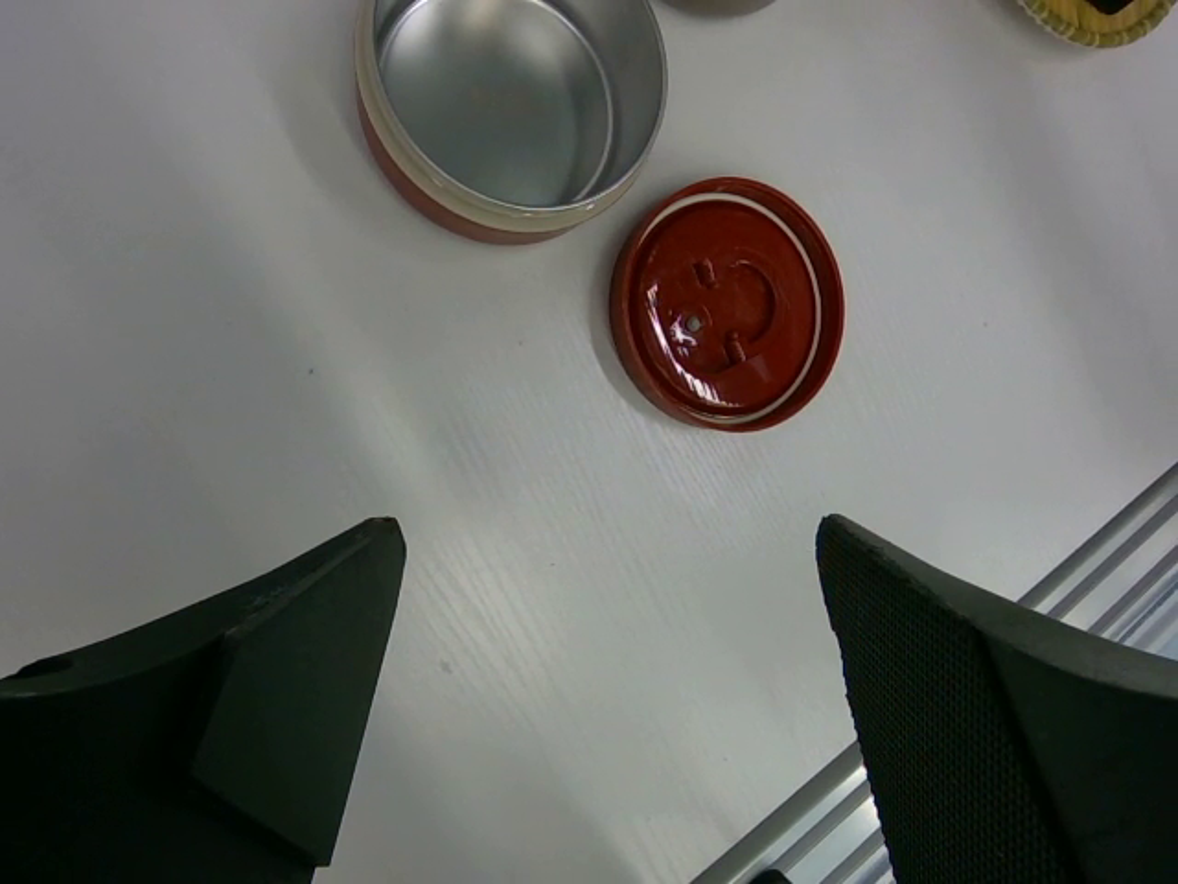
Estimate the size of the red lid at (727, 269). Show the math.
Real size ≈ 11.7 cm
Opposite edges: (727, 177), (727, 430)
Size in the image = 430 - 177 = 253 px
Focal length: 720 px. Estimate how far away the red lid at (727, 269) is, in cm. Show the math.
Depth = focal length × real size / size in the image = 720 × 11.7 / 253 = 33.3 cm
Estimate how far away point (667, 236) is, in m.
0.33
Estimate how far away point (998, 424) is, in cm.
41.1
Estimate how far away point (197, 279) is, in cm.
26.8
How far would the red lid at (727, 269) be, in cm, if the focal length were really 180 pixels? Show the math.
Depth = focal length × real size / size in the image = 180 × 11.7 / 253 = 8.3 cm
